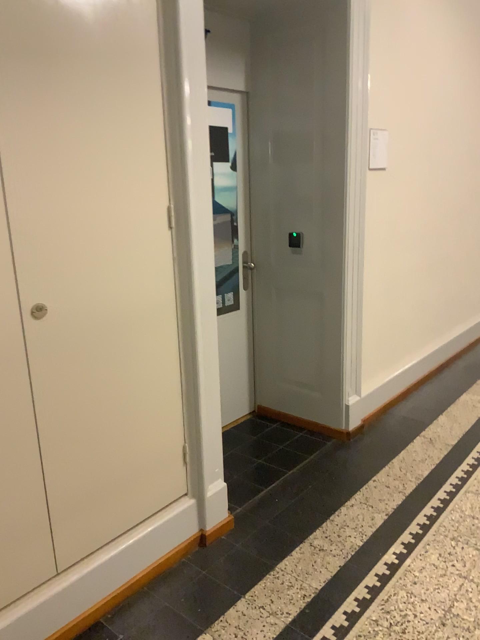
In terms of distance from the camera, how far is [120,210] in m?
1.76

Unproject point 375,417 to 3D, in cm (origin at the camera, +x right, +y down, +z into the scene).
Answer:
(86, 66, 336)

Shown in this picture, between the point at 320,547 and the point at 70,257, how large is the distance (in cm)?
154

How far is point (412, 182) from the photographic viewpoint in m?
3.46

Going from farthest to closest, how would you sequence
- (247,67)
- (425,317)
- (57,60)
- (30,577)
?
(425,317)
(247,67)
(30,577)
(57,60)

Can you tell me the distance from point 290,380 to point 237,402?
1.25 feet

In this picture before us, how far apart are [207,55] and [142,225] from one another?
135 cm

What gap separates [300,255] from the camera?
3.07 m

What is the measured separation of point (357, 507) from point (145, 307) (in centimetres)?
139

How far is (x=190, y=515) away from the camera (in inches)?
86.5

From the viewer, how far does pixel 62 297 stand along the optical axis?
5.40ft

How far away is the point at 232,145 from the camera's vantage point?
3.12 meters

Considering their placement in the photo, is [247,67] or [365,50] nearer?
[365,50]

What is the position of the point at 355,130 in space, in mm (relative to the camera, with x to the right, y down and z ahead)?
(606, -955, 2773)

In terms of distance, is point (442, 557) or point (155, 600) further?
point (442, 557)

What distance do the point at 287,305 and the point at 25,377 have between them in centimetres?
189

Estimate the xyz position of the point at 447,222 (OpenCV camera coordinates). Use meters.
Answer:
(1.57, -0.68, 4.01)

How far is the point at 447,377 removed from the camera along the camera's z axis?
13.1 feet

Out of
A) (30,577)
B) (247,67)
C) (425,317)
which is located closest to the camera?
(30,577)

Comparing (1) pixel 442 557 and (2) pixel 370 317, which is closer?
(1) pixel 442 557

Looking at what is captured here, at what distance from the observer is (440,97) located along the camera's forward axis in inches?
144

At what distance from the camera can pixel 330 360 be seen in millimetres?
3086

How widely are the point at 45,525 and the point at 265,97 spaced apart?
7.89 ft
